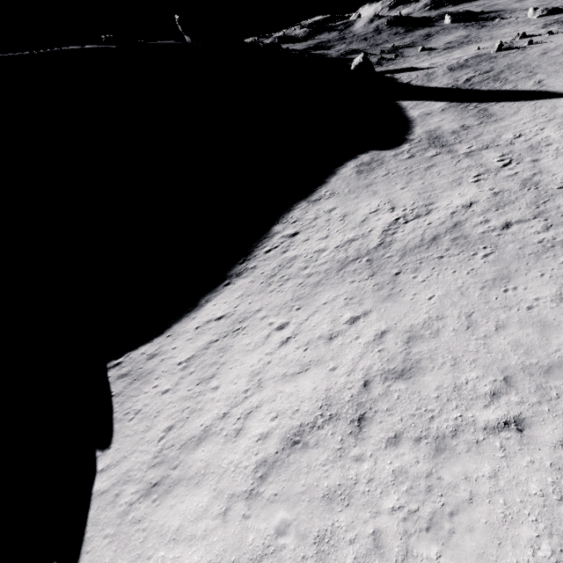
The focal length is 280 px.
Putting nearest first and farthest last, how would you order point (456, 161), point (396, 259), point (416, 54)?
1. point (396, 259)
2. point (456, 161)
3. point (416, 54)

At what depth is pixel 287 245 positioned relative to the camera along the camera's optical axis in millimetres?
19625

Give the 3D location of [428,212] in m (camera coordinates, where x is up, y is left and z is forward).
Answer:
(4.30, -9.18, 17.55)

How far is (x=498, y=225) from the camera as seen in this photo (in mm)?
14695

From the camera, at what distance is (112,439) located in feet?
37.3

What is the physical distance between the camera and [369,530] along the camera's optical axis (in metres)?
6.91

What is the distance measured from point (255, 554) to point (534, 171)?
81.0ft

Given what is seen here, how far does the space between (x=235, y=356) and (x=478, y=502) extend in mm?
9628

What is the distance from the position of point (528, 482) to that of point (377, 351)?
5185 mm

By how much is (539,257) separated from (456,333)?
576 cm

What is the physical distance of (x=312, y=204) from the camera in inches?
912

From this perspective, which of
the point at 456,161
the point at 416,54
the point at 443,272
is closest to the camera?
the point at 443,272

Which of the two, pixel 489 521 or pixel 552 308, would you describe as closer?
pixel 489 521

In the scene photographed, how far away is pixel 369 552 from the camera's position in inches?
259

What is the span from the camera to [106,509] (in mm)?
9164

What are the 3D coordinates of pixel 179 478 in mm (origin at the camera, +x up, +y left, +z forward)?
(-6608, 3444, 9461)

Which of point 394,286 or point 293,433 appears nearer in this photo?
point 293,433

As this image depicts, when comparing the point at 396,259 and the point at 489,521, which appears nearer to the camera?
the point at 489,521

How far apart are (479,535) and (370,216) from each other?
1656cm

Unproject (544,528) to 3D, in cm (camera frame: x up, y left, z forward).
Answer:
(-527, -563, 601)

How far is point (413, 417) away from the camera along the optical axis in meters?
8.64

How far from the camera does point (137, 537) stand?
27.2 feet

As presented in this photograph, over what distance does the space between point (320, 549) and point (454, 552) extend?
298 cm
